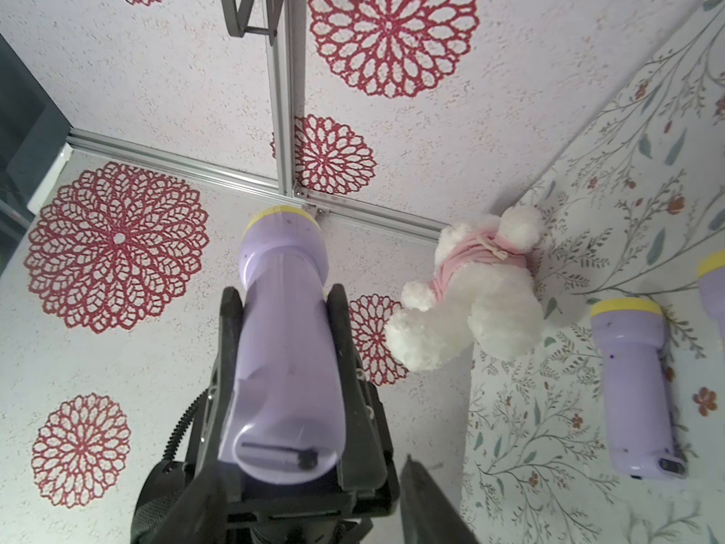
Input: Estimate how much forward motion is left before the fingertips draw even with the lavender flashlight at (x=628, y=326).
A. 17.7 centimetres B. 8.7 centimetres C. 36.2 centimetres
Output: A
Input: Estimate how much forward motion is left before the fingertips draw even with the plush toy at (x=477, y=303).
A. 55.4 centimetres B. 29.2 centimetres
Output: B
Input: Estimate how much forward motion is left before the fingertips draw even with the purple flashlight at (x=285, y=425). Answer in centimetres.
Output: 1.1 centimetres
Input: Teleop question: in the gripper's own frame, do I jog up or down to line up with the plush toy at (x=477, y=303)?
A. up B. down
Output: B
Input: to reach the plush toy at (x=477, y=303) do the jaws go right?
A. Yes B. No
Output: A
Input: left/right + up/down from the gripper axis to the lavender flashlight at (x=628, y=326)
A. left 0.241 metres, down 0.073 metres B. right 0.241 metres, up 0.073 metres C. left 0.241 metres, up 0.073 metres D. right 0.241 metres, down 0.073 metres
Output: D
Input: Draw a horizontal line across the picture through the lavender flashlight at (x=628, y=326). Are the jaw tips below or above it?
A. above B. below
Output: B
